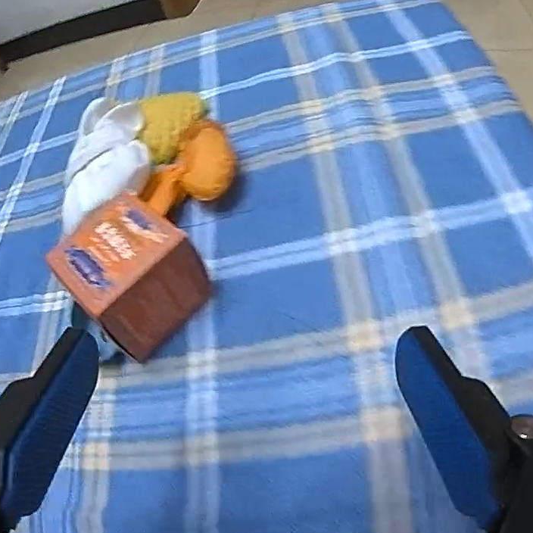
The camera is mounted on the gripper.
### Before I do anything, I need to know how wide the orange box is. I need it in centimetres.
6.1 centimeters

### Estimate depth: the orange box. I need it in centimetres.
17.0 centimeters

